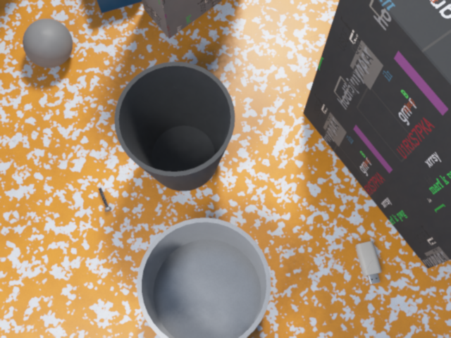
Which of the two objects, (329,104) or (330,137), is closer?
(329,104)

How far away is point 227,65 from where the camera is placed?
22.91 inches

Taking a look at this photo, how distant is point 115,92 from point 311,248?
206mm

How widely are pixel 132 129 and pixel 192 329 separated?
0.517ft

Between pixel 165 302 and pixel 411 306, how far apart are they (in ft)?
0.620

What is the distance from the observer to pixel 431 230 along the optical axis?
48.0 centimetres

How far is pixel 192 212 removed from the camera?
0.550 m

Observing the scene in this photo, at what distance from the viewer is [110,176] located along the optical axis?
0.558 m

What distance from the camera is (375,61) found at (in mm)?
393

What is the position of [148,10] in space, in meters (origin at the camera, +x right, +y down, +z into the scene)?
(-0.065, -0.134, 0.584)

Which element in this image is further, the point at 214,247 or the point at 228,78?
the point at 228,78

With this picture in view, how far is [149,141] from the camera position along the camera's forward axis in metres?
0.546

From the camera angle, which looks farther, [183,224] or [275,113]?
[275,113]

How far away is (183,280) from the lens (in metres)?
0.533

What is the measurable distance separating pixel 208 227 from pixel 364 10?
0.640 feet

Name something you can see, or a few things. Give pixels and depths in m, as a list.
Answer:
- cup (175, 123): 0.559 m
- plug (368, 261): 0.532 m

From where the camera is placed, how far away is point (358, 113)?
0.465 metres

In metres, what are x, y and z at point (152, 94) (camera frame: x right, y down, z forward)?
(-0.053, -0.054, 0.502)
